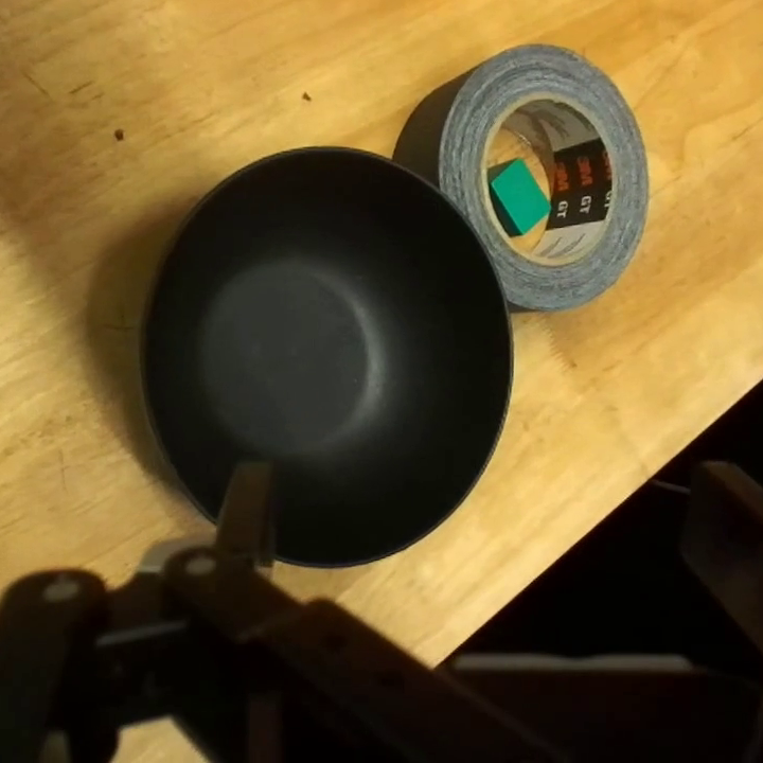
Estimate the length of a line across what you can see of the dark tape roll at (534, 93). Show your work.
Actual size ≈ 12.8 cm
Edge pixels: (465, 73), (623, 269)
Size in pixels = √((623 − 465)² + (269 − 73)²) = 252 px
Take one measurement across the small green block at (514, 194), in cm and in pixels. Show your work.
Actual size ≈ 3.5 cm
Edge pixels: (498, 165), (533, 226)
Size in pixels = √((533 − 498)² + (226 − 165)²) = 70 px
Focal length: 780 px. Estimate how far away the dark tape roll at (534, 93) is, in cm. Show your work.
Distance from the camera = focal length × actual size ÷ size in pixels = 780 × 12.8 ÷ 252 = 39.6 cm
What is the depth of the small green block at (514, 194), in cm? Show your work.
Distance from the camera = focal length × actual size ÷ size in pixels = 780 × 3.5 ÷ 70 = 39.0 cm
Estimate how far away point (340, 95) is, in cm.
38.2
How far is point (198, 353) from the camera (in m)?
0.353
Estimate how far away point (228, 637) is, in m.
0.099
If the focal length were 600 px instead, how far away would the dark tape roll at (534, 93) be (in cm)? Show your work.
Distance from the camera = focal length × actual size ÷ size in pixels = 600 × 12.8 ÷ 252 = 30.5 cm
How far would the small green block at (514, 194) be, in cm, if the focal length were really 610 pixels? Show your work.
Distance from the camera = focal length × actual size ÷ size in pixels = 610 × 3.5 ÷ 70 = 30.5 cm
